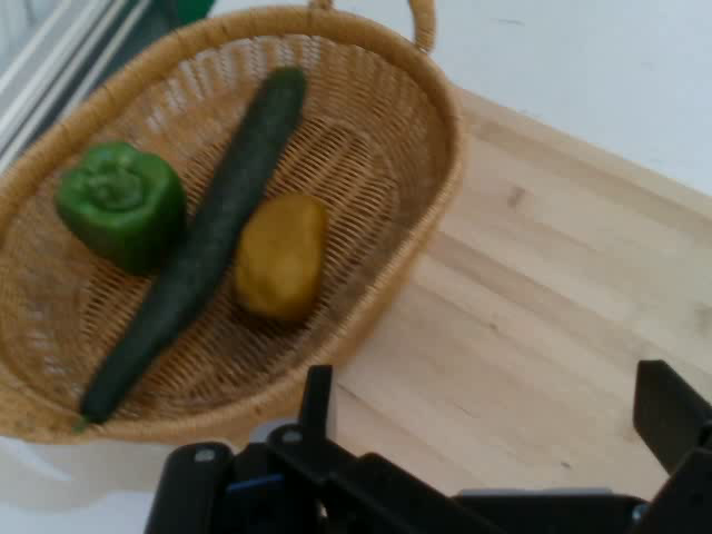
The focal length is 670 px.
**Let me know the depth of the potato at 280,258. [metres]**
About 0.418 metres from the camera.

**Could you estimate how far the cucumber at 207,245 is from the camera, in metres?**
0.425 metres or so.

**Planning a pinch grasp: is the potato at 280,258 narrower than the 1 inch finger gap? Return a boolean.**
false

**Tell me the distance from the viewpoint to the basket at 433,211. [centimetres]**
Close to 40.7 centimetres.

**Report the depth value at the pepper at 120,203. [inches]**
Estimated at 16.8 inches.

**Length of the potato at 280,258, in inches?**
Somewhere around 3.4 inches.

